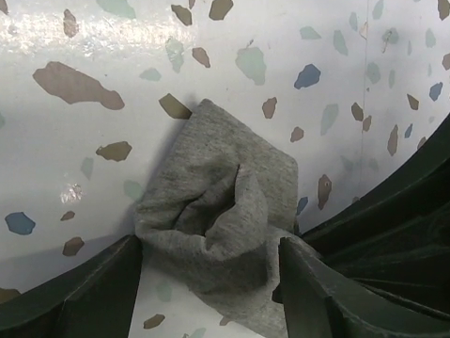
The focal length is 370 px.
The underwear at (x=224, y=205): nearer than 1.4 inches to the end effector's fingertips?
yes
